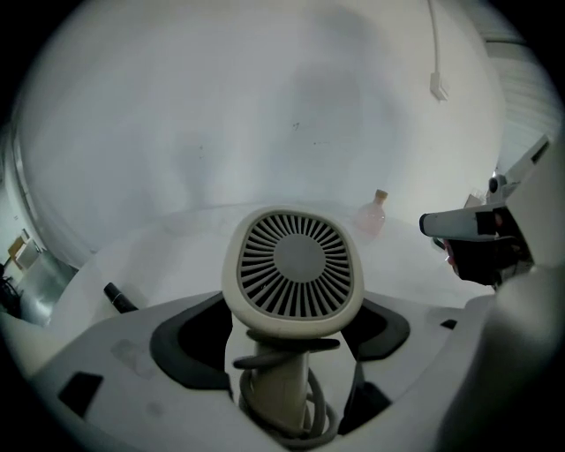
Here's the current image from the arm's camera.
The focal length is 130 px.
Measured in 3D, the distance from the spot at (217,174) to the spot at (324,132) is 0.301 metres.
Between the spot at (282,160) and the spot at (192,275), the object deeper in the scene is the spot at (282,160).
From the look of it, the spot at (180,146) is 0.261 metres from the camera.
Looking through the camera, the spot at (324,132) is about 0.298 metres away.
The distance from the spot at (407,243) to the spot at (192,275) is 0.497 metres.
